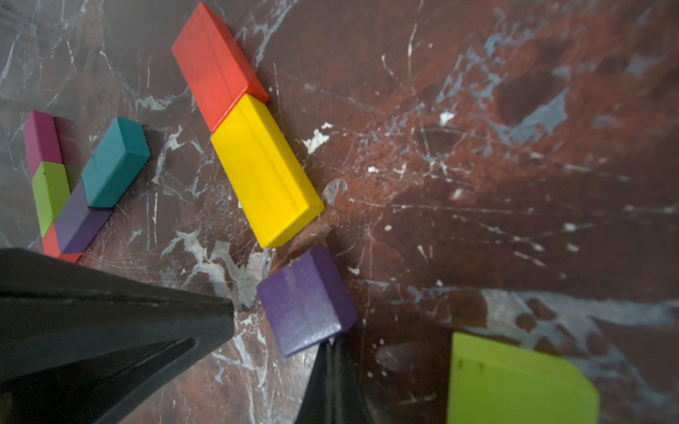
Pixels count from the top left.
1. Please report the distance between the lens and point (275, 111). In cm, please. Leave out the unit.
11.6
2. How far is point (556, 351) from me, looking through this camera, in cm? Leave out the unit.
6.8
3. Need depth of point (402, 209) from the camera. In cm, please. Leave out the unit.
8.8
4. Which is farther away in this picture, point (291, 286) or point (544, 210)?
point (291, 286)
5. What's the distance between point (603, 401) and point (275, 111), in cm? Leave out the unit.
14.7
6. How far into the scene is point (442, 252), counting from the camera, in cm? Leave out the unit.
8.2
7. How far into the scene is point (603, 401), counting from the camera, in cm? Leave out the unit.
6.4
